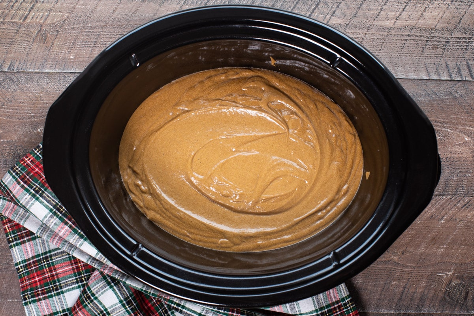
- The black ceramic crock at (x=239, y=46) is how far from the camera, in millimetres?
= 452
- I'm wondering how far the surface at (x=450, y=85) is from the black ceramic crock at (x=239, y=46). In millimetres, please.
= 253
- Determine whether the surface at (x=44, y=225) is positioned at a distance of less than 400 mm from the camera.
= no
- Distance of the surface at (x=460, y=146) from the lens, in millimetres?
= 534
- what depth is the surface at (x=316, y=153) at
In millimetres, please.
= 499
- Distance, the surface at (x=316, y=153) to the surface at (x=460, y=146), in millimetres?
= 168
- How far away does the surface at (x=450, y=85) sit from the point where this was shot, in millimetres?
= 540
